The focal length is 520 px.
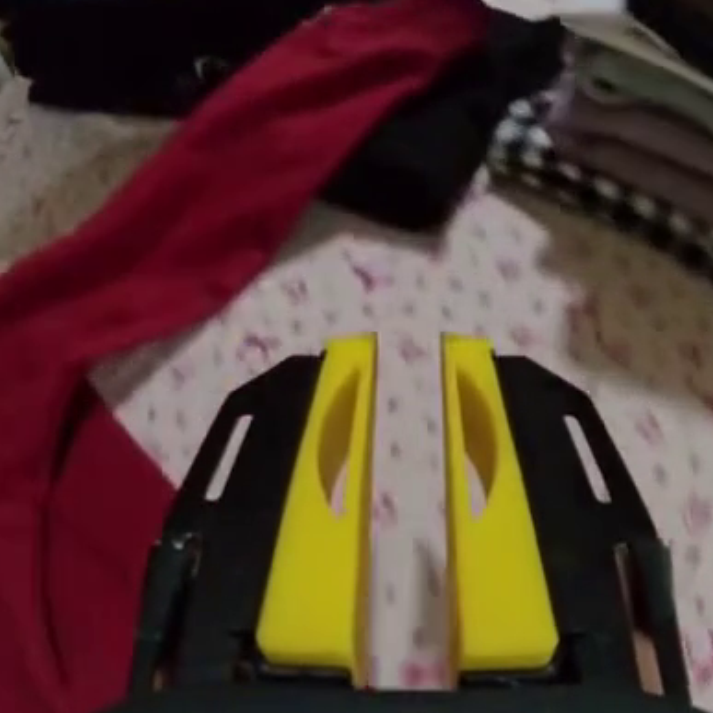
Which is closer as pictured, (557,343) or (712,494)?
(712,494)

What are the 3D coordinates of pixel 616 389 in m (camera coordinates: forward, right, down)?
(0.304, 0.166, 0.022)

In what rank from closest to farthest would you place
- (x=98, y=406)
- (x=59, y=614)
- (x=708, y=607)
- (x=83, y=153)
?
(x=708, y=607)
(x=59, y=614)
(x=98, y=406)
(x=83, y=153)

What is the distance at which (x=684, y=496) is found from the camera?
264 mm

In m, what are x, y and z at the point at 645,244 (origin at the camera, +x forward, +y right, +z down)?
(0.348, 0.219, -0.086)

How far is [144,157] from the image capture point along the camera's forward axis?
1.646 ft

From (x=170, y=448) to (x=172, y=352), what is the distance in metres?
0.076

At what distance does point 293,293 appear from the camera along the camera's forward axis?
15.10 inches

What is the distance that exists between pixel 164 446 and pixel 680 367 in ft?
1.168

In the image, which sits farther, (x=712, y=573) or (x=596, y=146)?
(x=596, y=146)

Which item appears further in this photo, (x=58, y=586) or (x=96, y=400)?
(x=96, y=400)

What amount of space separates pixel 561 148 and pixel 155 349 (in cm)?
33.9

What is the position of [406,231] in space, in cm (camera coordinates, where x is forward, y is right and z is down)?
(39.1, 3.8, -9.7)

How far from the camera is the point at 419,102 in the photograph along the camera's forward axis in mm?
368

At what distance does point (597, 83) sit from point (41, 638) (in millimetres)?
514

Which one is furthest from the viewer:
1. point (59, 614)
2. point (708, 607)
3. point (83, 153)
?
point (83, 153)

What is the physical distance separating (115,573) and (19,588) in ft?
0.282

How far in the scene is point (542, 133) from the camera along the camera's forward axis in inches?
13.96

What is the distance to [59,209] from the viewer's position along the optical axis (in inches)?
19.54

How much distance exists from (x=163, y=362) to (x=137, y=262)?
90mm

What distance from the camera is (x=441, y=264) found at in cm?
37.1

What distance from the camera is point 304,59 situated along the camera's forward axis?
1.180 feet

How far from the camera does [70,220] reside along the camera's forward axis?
0.482 meters
